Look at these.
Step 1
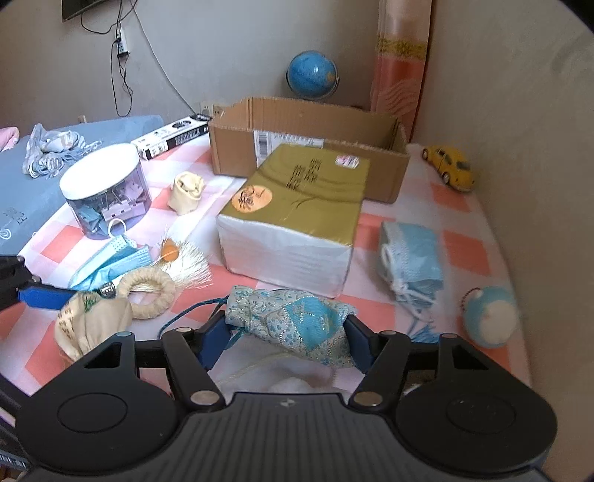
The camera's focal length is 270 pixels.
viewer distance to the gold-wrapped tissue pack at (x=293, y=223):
18.0 centimetres.
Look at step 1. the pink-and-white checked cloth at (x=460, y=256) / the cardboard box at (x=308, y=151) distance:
18.7 centimetres.
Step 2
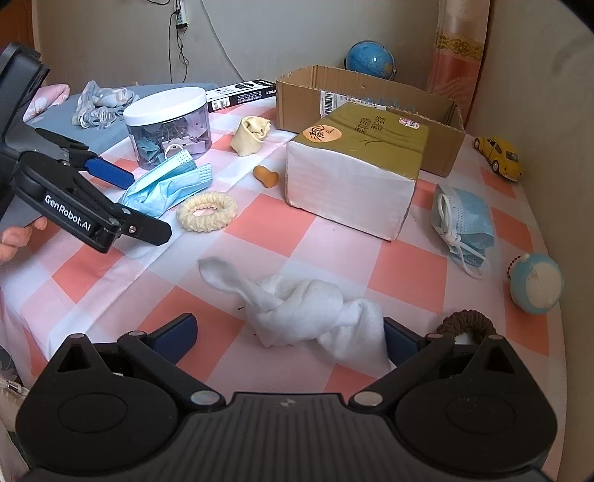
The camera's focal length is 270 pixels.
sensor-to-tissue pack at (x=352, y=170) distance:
17.8 centimetres.
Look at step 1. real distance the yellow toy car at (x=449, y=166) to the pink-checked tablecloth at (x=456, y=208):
7.7 centimetres.
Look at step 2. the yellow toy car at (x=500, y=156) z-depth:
30.0 centimetres.
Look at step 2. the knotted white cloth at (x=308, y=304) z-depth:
12.6 centimetres.
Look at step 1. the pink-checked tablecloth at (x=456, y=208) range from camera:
30.7 centimetres.
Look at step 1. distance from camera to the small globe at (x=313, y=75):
89.4 centimetres.
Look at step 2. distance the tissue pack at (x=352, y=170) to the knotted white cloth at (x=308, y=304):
10.1 centimetres.
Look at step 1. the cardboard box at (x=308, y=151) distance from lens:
25.4 centimetres.
